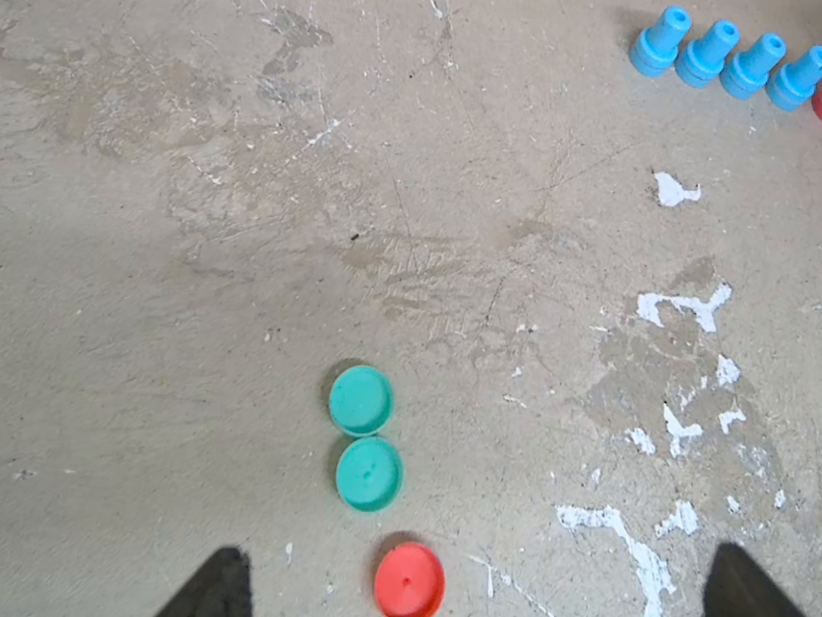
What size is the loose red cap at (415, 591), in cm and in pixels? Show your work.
Real size ~ 2.8 cm
Opposite edges: (382, 558), (437, 612)
Apparent size = sqrt((437 - 382)**2 + (612 - 558)**2) = 77 px
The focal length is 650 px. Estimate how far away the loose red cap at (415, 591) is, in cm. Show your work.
Distance = focal length * real size / apparent size = 650 * 2.8 / 77 = 23.6 cm
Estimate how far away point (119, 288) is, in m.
0.260
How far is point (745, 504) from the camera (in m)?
0.303
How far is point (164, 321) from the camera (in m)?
0.260
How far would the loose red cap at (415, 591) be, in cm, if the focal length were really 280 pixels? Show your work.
Distance = focal length * real size / apparent size = 280 * 2.8 / 77 = 10.2 cm
